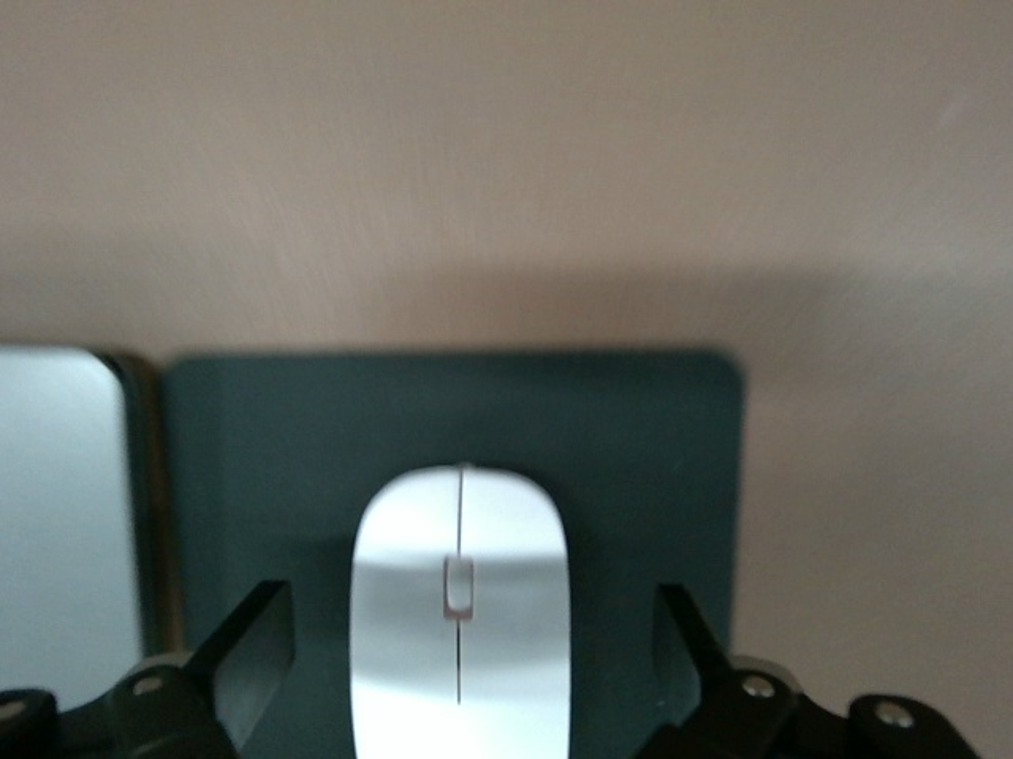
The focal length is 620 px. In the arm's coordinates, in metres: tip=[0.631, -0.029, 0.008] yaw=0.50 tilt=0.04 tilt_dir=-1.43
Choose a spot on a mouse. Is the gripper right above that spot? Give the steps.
Mouse: pixel (459, 604)
Where the gripper would land: (472, 618)
Offset right in the picture ~ -0.002 m
Offset up in the picture ~ 0.009 m
Picture right, in the arm's axes = (cos(yaw), sin(yaw)) = (cos(0.50), sin(0.50)) = (0.878, 0.479)
Picture up, in the arm's axes = (-sin(yaw), cos(yaw)) = (-0.479, 0.878)
Move = offset right * picture right + offset up * picture up = -0.002 * (0.878, 0.479) + 0.009 * (-0.479, 0.878) = (-0.006, 0.007) m
Goal = tip + move = (0.631, -0.029) + (-0.006, 0.007) = (0.625, -0.022) m
Length of the move = sqrt((-0.006)**2 + 0.007**2) = 0.009 m
Lined up (within 0.02 m)? 0.009 < 0.02, so yes
